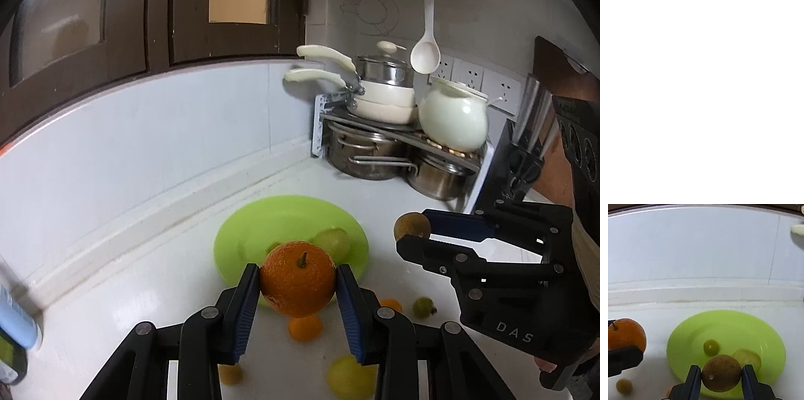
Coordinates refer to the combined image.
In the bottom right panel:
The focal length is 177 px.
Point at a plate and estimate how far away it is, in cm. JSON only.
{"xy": [687, 331], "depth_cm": 35.3}
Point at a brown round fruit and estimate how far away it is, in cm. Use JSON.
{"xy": [721, 373], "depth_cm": 10.9}
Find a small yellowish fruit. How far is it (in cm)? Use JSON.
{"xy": [624, 386], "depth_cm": 23.5}
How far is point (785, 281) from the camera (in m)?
0.483
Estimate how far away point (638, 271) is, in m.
0.411
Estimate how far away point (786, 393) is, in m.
0.266
